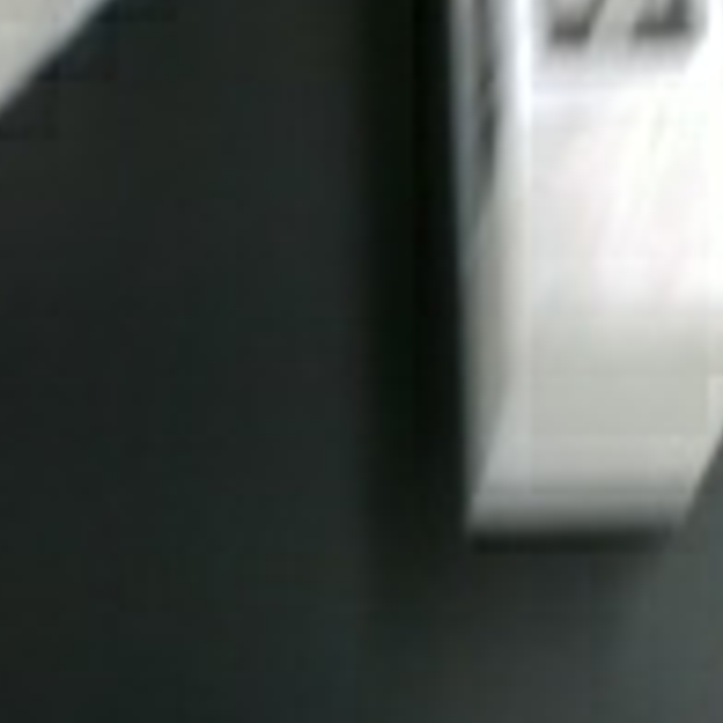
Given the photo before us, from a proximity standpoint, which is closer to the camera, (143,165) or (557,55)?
(557,55)

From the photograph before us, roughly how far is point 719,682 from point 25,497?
0.10 m

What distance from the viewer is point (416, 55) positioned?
0.607 ft

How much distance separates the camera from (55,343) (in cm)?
17.0

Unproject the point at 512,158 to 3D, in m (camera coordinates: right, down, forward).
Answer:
(0.019, -0.014, 0.147)

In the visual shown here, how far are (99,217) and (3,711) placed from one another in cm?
4.5

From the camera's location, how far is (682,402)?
0.15m

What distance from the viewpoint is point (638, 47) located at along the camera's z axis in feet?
0.49

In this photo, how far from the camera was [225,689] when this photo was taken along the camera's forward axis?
159mm

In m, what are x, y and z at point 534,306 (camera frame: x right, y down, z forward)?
(0.020, -0.004, 0.141)

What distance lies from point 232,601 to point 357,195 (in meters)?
0.04

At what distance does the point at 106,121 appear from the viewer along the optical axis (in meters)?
0.18

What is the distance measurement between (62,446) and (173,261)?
0.02 metres

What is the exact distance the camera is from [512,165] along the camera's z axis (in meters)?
0.15

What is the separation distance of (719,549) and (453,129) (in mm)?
51

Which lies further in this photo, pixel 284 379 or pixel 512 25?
pixel 284 379

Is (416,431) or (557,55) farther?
(416,431)

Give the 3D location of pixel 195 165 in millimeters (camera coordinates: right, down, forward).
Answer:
(-26, -17, 178)

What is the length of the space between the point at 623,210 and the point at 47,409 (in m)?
0.08

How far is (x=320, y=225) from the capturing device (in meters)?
0.18

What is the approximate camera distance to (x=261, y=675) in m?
0.16
